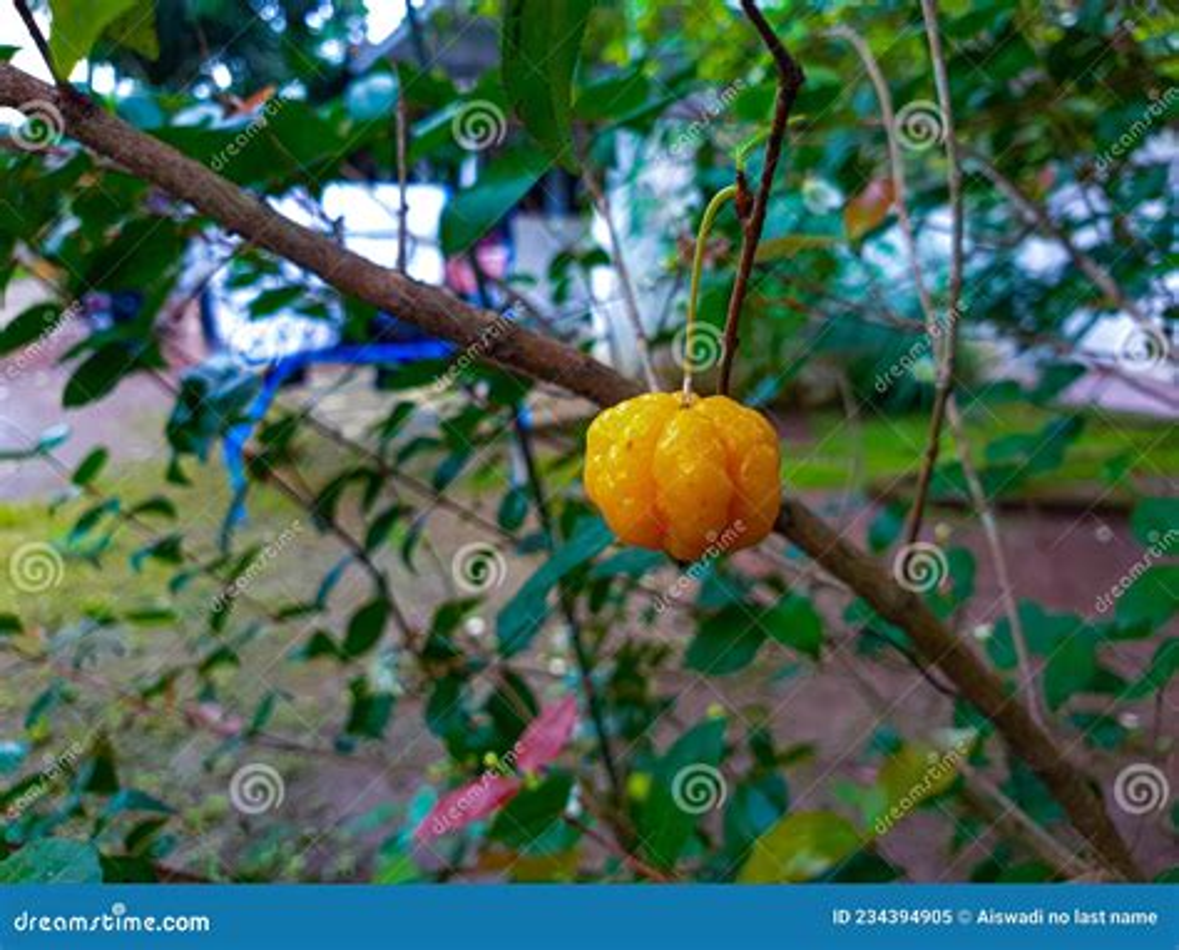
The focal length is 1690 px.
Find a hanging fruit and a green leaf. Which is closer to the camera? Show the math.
Hanging fruit: at (685, 463), depth: about 22.7 cm
Green leaf: at (543, 583), depth: about 29.6 cm
Comparison: 22.7 < 29.6
Closer: hanging fruit
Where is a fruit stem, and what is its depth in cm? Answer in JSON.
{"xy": [695, 279], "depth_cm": 23.2}
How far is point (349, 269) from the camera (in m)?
0.241
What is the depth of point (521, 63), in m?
0.228
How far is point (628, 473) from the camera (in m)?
0.232
